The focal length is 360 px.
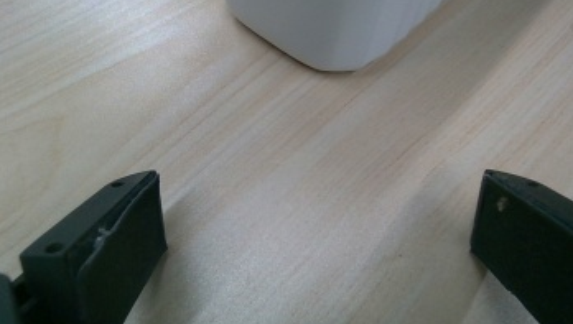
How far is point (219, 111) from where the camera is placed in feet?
0.522

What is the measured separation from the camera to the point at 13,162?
0.146m

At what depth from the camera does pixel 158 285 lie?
119 mm

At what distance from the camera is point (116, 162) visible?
0.481ft

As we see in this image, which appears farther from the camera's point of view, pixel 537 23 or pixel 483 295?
pixel 537 23

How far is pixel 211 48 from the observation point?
0.581ft

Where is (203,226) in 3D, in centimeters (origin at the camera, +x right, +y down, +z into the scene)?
(-3.1, 2.4, 13.4)

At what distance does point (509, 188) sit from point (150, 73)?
152 millimetres

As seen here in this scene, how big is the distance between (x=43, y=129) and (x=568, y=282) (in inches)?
7.22

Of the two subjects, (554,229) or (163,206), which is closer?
(554,229)

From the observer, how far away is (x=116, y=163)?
0.146 meters

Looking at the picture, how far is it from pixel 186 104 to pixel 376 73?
90mm

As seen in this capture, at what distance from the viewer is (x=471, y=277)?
0.419 feet

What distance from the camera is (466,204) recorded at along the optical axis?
0.461 feet

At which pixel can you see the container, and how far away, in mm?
(346, 9), 134 mm

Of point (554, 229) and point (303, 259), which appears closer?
point (554, 229)

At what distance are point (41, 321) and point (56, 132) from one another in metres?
0.111

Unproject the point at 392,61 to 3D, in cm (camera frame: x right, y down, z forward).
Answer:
(5.2, -4.9, 17.5)
